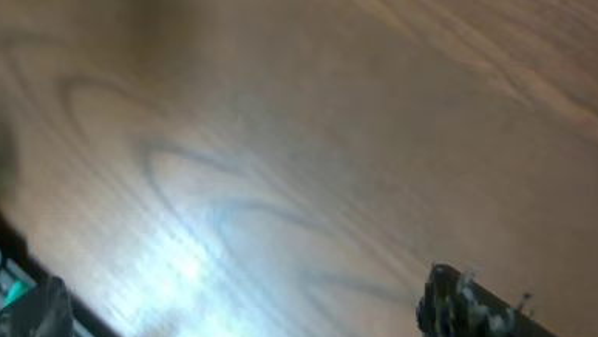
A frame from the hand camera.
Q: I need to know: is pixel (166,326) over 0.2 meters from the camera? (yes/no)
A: yes
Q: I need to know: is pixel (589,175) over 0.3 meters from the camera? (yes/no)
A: yes
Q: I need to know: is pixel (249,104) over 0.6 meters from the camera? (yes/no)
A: no
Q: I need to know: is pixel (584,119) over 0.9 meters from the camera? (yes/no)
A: no
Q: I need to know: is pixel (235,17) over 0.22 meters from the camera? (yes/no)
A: yes
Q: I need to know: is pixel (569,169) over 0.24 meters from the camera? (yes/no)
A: yes
